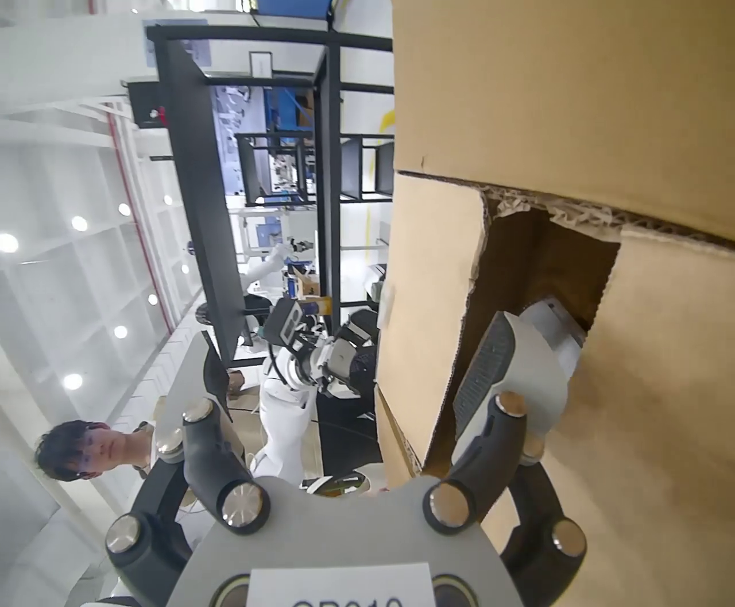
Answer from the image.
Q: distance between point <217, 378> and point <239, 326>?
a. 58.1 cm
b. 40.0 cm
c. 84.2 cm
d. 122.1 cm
c. 84.2 cm

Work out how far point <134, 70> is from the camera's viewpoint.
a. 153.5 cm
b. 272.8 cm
b. 272.8 cm

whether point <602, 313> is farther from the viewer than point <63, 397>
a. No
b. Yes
a. No

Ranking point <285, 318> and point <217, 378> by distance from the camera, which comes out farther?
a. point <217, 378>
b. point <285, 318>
b. point <285, 318>

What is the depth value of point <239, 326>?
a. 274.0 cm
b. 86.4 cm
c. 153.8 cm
b. 86.4 cm

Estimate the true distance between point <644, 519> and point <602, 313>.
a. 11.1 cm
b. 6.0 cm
b. 6.0 cm

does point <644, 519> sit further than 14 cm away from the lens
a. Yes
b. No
b. No

